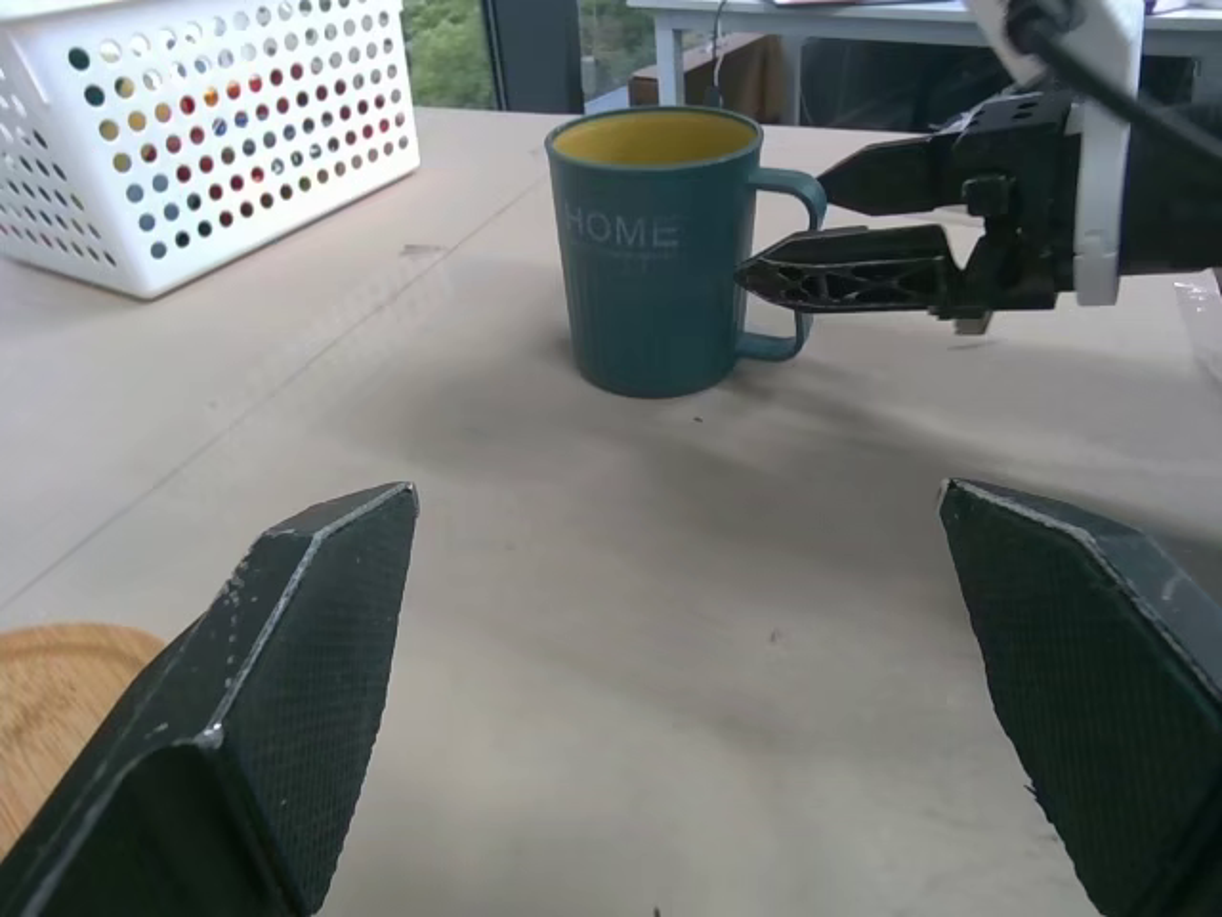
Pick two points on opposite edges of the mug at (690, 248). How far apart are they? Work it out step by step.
Real size: about 11.0 cm
Edges: (672, 108), (708, 386)
Size in the image = sqrt((708 - 672)^2 + (386 - 108)^2) = 280 px
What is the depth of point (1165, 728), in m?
0.061
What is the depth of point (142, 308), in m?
0.393
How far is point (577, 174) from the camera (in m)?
0.250
